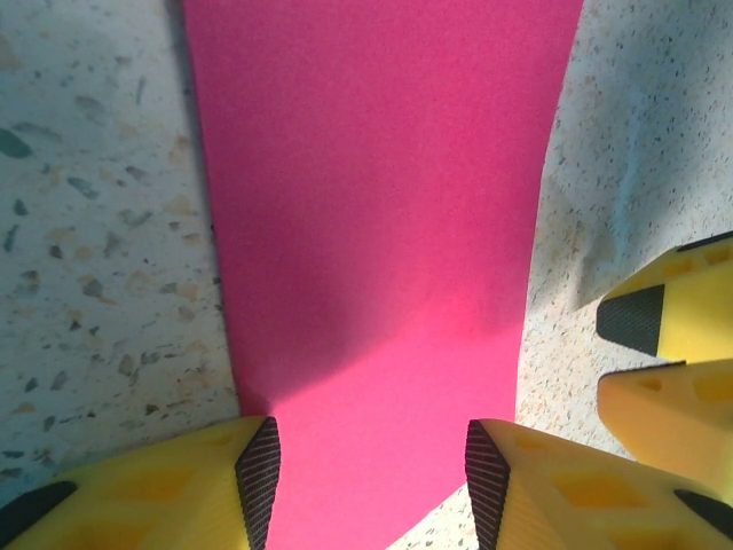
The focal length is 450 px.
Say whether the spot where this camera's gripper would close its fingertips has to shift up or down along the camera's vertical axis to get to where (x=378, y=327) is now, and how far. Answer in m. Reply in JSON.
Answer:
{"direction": "up", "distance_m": 0.022}

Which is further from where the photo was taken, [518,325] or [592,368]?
[592,368]

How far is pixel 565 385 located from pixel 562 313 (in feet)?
0.131

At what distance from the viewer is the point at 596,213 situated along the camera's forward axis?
15.4 centimetres

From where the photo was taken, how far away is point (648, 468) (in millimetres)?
67

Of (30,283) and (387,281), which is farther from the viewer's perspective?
(387,281)

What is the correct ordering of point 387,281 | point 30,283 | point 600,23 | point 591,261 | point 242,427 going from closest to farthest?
point 30,283, point 242,427, point 387,281, point 600,23, point 591,261

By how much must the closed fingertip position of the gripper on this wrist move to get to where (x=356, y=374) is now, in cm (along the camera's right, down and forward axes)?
(-0.4, -1.1, 1.2)

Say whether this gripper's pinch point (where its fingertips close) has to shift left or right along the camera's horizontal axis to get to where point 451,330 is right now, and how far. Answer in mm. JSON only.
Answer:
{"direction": "right", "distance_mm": 22}

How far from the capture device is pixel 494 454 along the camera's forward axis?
2.95 inches

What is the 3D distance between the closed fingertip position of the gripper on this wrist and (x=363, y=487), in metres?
0.036

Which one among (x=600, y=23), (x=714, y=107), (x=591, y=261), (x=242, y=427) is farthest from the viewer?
(x=714, y=107)

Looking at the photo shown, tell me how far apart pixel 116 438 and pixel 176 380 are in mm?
13

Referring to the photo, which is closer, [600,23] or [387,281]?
[387,281]

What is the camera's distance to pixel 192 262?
0.240 feet

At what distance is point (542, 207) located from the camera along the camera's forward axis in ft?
0.434

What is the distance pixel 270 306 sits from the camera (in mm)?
85

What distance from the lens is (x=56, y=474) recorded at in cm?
7.0

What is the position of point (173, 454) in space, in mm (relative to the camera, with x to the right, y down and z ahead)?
(-31, 29, 71)

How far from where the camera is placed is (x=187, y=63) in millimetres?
64

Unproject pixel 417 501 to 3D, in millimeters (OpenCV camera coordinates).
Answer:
(16, 71, 140)

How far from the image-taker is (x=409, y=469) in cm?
13.1

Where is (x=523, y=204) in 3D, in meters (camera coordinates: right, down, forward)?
(0.045, -0.020, 0.126)

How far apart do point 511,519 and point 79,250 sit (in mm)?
75

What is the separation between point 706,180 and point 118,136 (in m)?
0.252

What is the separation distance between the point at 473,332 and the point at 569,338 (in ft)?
0.210
